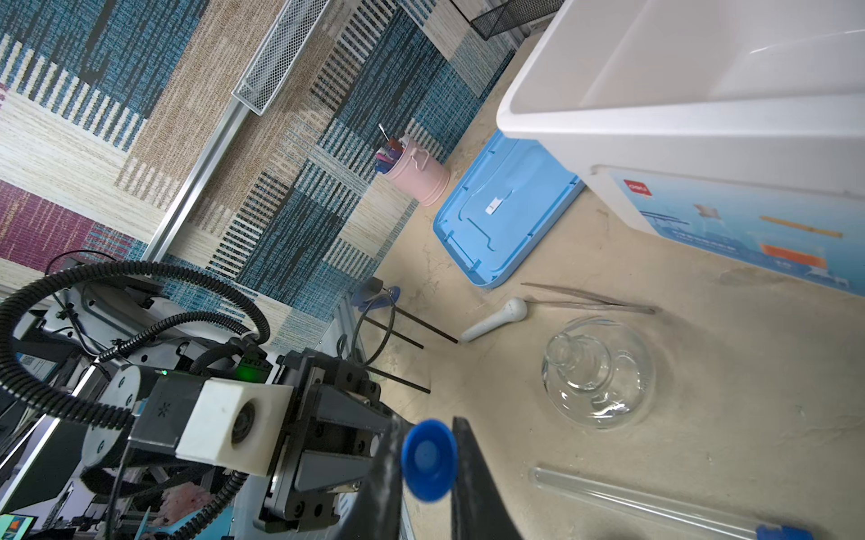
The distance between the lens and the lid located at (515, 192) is 45.2 cm.
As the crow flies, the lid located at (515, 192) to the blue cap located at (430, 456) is 42.3 cm.
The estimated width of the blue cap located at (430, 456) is 1.4 cm.
